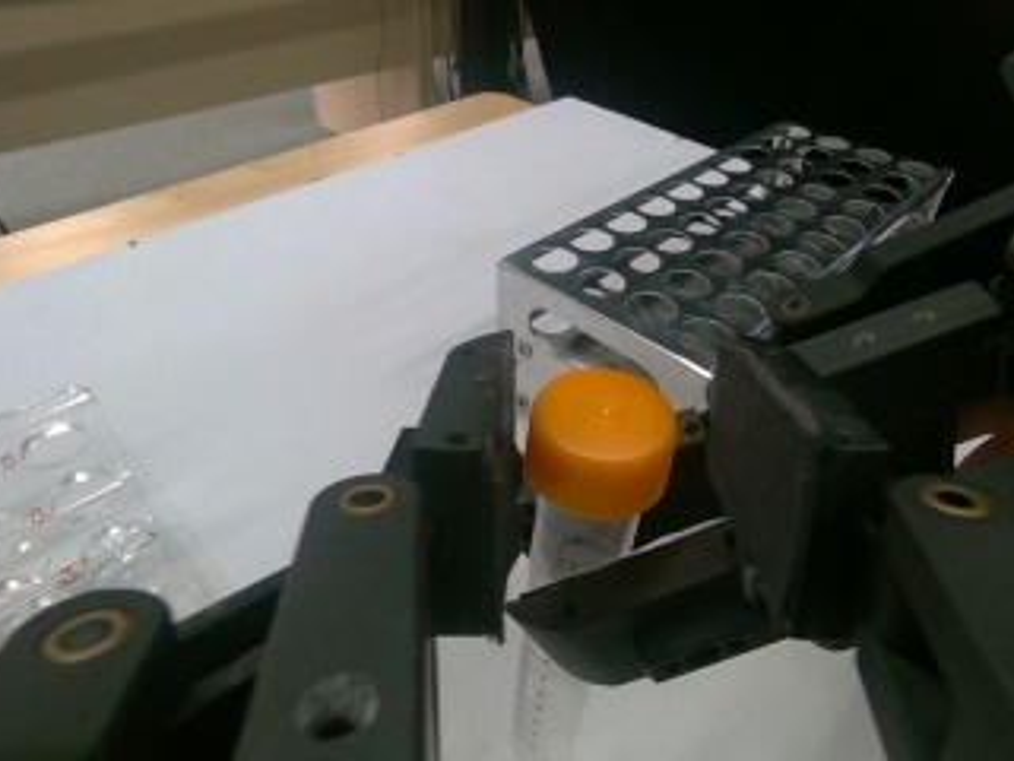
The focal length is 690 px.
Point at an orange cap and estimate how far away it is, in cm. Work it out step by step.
Pixel: (603, 420)
Edge pixels: (531, 430), (671, 458)
Size in pixels = √((671 − 531)² + (458 − 430)²) = 143 px
Actual size ≈ 1.9 cm
Depth = focal length × actual size / size in pixels = 690 × 1.9 / 143 = 9.2 cm
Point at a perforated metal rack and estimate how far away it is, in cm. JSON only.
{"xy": [654, 277], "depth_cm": 27.0}
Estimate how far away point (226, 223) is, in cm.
43.3
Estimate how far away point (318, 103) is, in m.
2.293
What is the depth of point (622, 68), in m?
1.341
